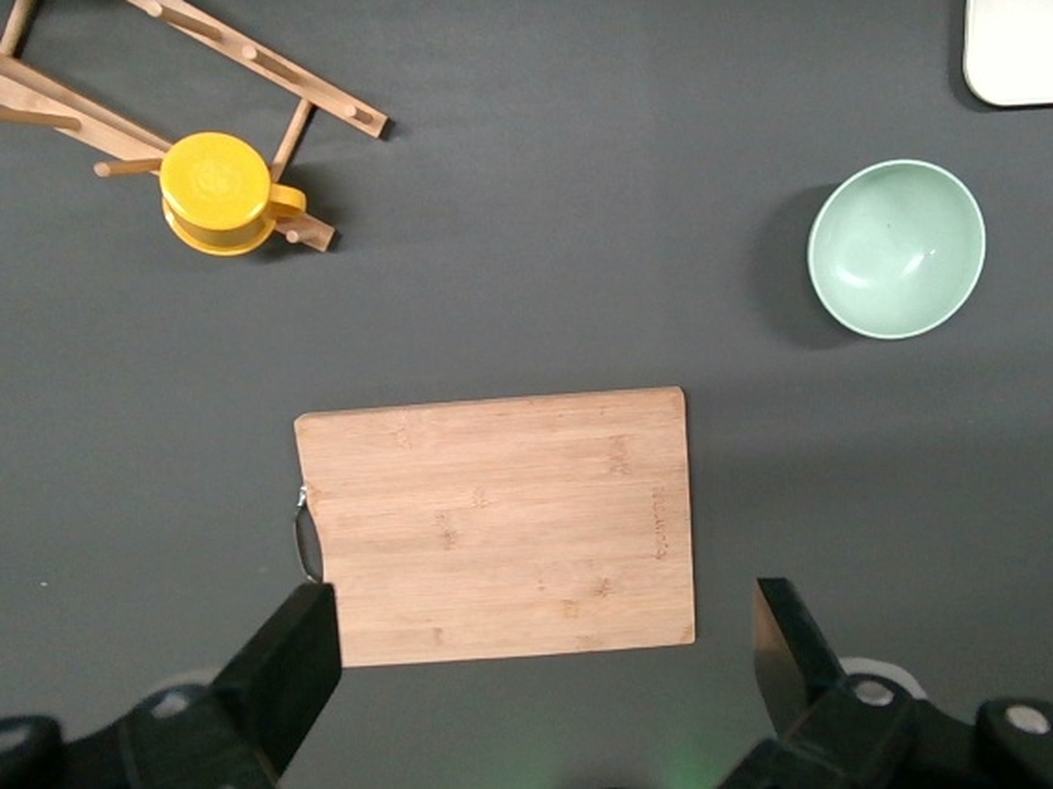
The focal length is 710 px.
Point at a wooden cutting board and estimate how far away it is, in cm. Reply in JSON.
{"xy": [504, 525], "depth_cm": 62.0}
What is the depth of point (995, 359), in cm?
60.7
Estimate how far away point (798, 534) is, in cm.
63.8
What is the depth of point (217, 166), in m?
0.47
